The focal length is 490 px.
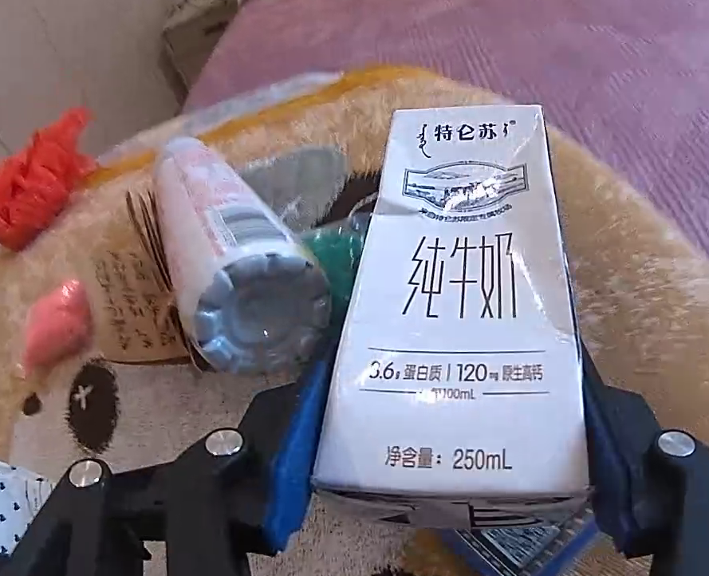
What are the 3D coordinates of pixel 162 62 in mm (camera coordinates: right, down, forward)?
(-905, -955, 1918)

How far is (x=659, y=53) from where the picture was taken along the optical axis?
0.552 m

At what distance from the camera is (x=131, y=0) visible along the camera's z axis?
1669 mm

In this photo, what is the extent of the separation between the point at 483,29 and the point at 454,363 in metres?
0.792

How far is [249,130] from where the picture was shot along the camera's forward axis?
0.321m

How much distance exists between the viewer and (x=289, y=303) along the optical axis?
0.154 meters

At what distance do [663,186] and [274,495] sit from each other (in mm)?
493

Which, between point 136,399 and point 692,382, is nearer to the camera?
point 692,382

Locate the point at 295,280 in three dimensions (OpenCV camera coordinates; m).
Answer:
(-0.018, -0.002, 0.150)

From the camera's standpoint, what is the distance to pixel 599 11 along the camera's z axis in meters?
0.667

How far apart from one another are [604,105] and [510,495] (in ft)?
1.903

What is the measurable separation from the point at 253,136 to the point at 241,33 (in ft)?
3.167

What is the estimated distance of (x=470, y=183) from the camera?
0.132 meters

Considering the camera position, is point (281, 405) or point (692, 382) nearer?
point (281, 405)

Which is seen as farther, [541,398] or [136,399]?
[136,399]

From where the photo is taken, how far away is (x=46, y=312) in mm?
252

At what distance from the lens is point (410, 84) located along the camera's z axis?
28.9cm
